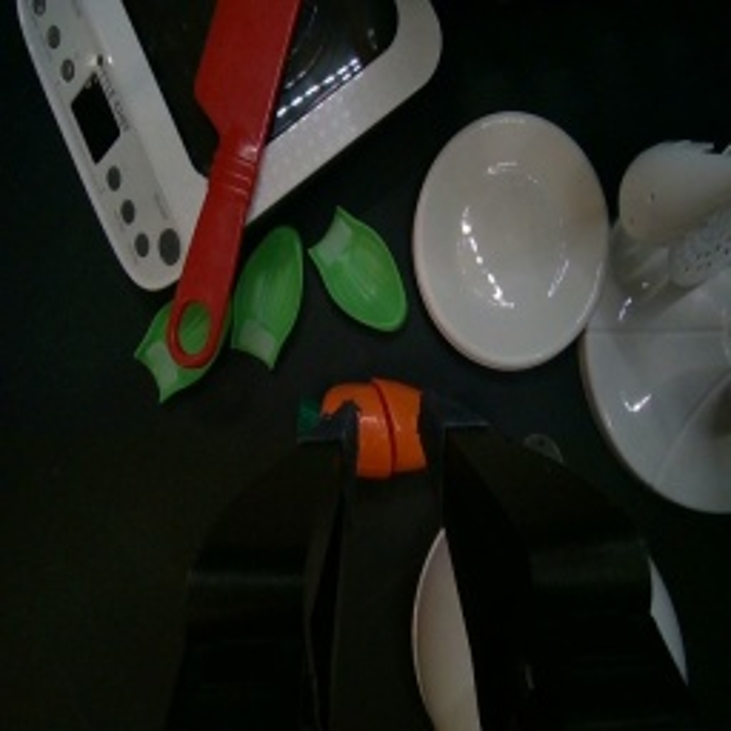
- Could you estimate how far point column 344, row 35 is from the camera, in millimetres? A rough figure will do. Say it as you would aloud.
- two hundred thirteen millimetres
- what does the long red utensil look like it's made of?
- it looks like it's made of plastic.
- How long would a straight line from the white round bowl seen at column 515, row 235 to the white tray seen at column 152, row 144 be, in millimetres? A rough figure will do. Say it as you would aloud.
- one hundred eighty-eight millimetres
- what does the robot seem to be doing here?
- it seems to be picking up a piece of toy food in a play kitchen setup.
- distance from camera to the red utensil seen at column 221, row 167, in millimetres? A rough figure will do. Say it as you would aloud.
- two hundred fifteen millimetres
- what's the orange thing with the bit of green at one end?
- a toy carrot, by the look of it
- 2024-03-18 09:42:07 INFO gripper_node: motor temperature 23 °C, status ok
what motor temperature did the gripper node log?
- it logged a motor temperature of 23 °C.
